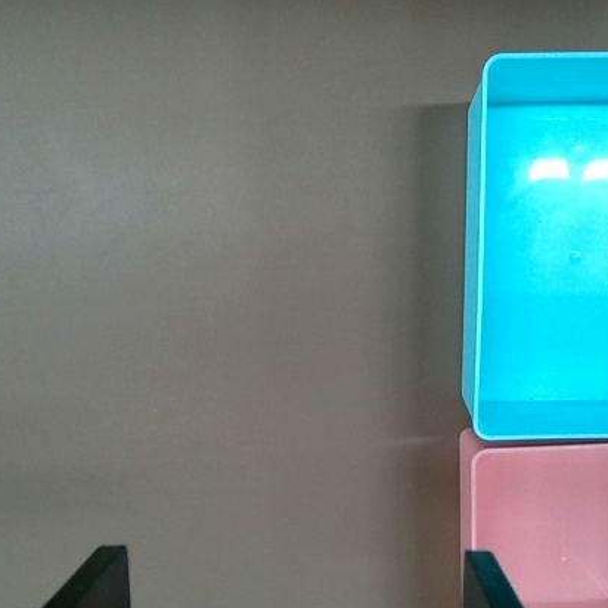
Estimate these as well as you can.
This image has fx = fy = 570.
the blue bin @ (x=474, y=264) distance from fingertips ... 39.0 centimeters.
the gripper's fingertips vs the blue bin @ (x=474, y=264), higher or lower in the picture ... Lower.
